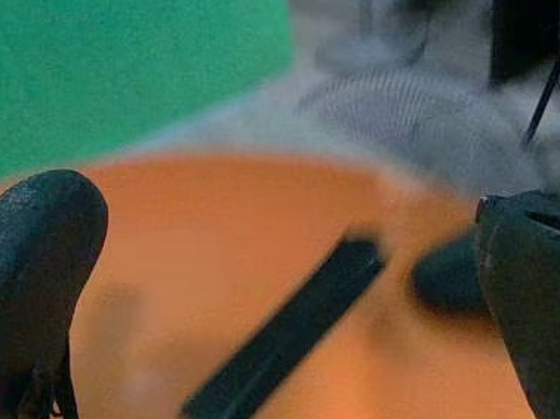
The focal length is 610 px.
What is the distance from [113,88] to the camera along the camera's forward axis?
34.2 cm

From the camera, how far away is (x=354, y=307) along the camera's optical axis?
0.204m

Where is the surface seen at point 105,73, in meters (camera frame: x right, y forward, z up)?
(-0.099, 0.335, 0.077)

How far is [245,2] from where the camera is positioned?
1.204 feet

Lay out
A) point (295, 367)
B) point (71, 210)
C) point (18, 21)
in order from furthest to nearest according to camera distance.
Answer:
point (18, 21), point (295, 367), point (71, 210)

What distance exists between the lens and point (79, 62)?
323 millimetres

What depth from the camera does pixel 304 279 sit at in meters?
0.218

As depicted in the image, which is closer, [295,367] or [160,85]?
[295,367]

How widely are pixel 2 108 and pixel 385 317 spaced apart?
22.8 cm

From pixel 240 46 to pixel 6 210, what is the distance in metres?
0.320

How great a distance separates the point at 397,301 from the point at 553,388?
11.8cm

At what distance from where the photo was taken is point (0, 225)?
74mm

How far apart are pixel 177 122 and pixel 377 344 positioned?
0.750 feet

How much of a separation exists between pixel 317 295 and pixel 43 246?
13.0 centimetres

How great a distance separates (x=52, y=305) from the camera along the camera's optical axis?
79 mm

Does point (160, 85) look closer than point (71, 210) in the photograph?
No

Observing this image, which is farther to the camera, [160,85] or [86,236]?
[160,85]

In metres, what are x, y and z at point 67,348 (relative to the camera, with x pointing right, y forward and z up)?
(-0.031, 0.087, -0.020)

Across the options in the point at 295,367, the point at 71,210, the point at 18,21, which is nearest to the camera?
the point at 71,210

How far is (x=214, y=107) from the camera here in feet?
1.278

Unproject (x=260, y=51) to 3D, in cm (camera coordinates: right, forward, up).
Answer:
(-1.3, 39.1, 10.3)

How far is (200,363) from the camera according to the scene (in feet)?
0.675
